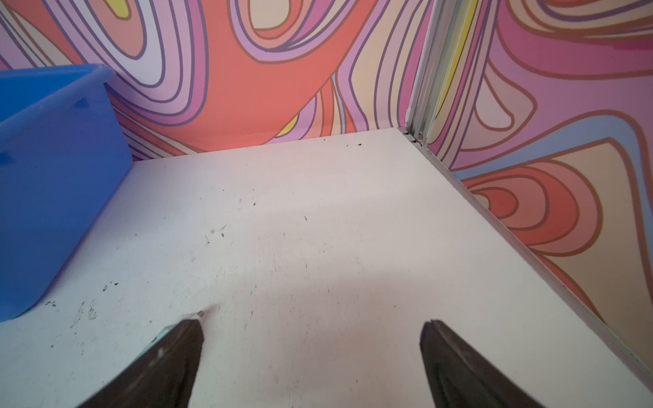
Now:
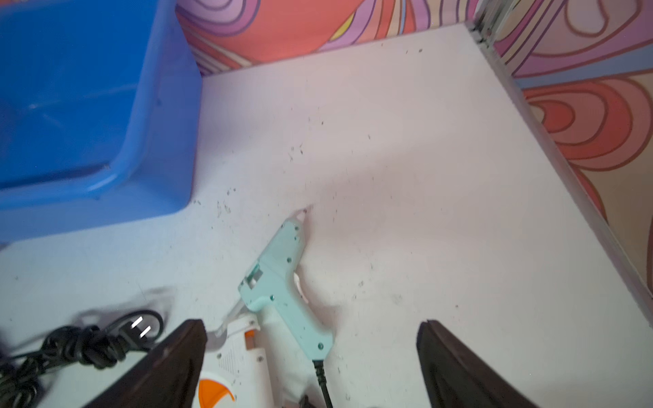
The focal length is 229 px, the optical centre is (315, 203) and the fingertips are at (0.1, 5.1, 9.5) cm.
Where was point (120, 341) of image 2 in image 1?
out of view
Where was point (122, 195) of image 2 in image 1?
out of view
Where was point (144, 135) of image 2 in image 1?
out of view
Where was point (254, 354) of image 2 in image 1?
out of view
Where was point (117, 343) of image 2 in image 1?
out of view
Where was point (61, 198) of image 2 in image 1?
out of view
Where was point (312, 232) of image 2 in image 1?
[209, 348]
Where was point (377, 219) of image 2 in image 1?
[308, 323]
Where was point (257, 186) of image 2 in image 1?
[150, 279]
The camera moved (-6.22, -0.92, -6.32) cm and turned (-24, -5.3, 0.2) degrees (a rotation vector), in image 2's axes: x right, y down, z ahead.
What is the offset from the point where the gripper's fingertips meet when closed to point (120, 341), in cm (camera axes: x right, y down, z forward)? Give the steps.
In image 1: out of view, so can't triangulate
Depth by eye ~ 23.3 cm
Right of the camera ~ -19.9 cm
Down from the camera ~ 13.1 cm
From the fingertips = (right, down, depth) - fingertips = (-19.9, 13.1, 23.3) - (0.1, 5.1, 9.5) = (-20.0, 8.0, 13.8) cm
Would the fingertips close on that exact spot? no
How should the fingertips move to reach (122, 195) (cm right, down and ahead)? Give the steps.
In image 1: out of view, so can't triangulate
Depth by eye ~ 23.1 cm
Right of the camera = (x - centre x) * depth / focal length = (122 - 315) * 23.1 / 229 = -19.5 cm
Down from the camera = (y - centre y) * depth / focal length = (195 - 203) * 23.1 / 229 = -0.8 cm
From the fingertips = (right, down, depth) - fingertips = (-19.5, -0.8, 23.1) - (0.1, 5.1, 9.5) = (-19.6, -5.9, 13.6) cm
Would the fingertips close on that exact spot? no
